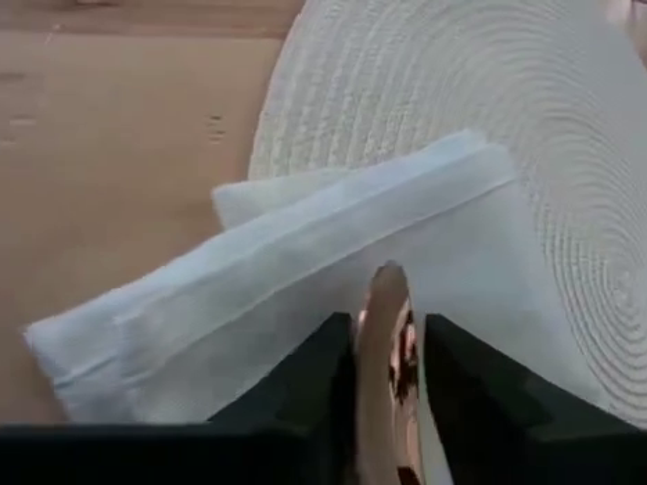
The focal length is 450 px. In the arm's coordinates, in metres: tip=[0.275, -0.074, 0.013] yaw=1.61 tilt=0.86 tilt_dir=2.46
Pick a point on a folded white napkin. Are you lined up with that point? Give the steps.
Folded white napkin: pixel (273, 312)
Where the gripper would land if lowered vertically: (348, 335)
Error right in the image ≈ -0.025 m
Error up in the image ≈ 0.005 m
Image right, in the arm's axes = (cos(yaw), sin(yaw)) = (cos(1.61), sin(1.61)) = (-0.039, 0.999)
Image up, in the arm's axes = (-sin(yaw), cos(yaw)) = (-0.999, -0.039)
Move = error right · image right + error up · image up = -0.025 · (-0.039, 0.999) + 0.005 · (-0.999, -0.039) = (-0.004, -0.025) m
Goal = tip + move = (0.275, -0.074) + (-0.004, -0.025) = (0.271, -0.099) m
Distance to move = √((-0.004)² + (-0.025)²) = 0.025 m
Lined up (within 0.02 m)? 0.025 ≥ 0.02, so no
